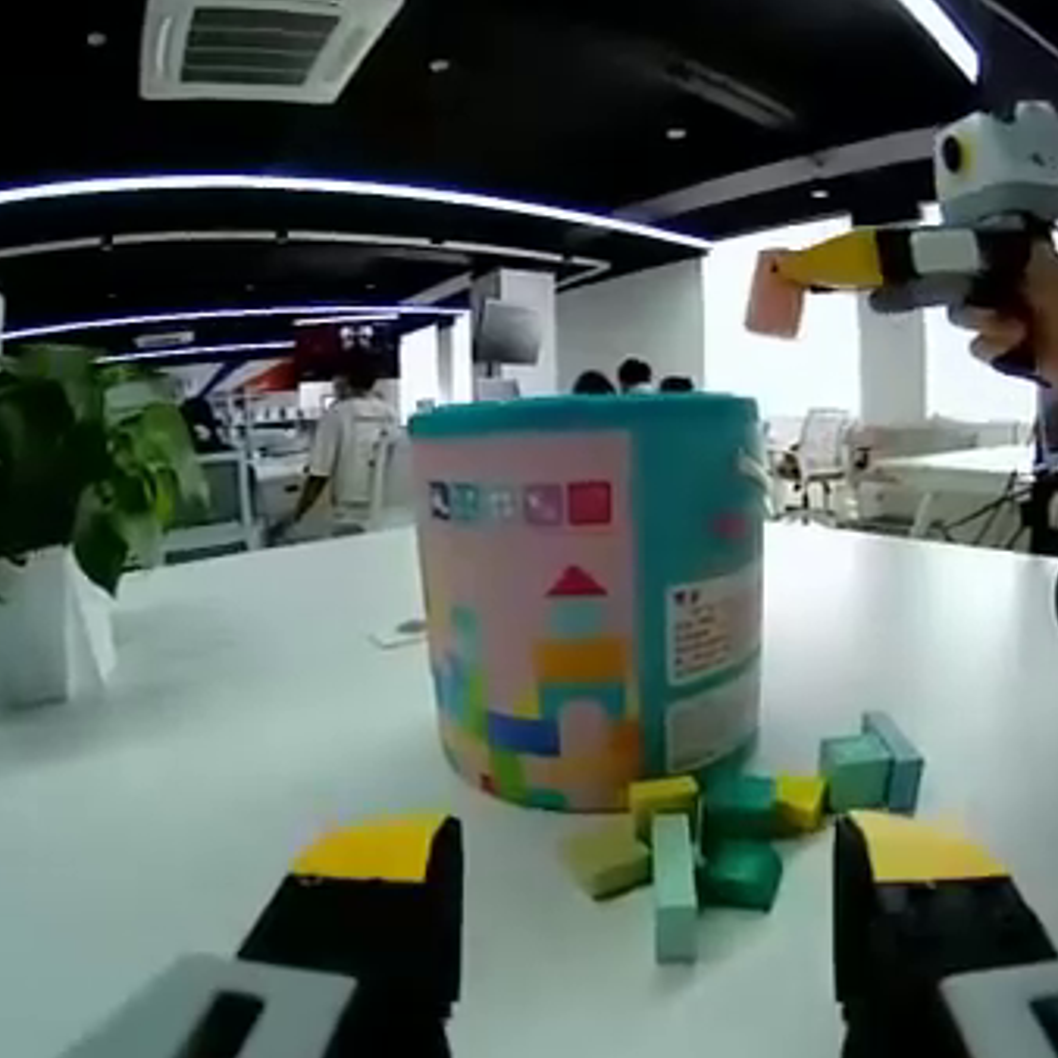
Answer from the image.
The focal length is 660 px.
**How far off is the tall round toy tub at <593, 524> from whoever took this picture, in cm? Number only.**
28.6

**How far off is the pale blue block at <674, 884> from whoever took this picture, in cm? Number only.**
21.7

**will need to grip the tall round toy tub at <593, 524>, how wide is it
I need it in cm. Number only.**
17.0

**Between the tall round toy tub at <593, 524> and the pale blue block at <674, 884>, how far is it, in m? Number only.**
0.152

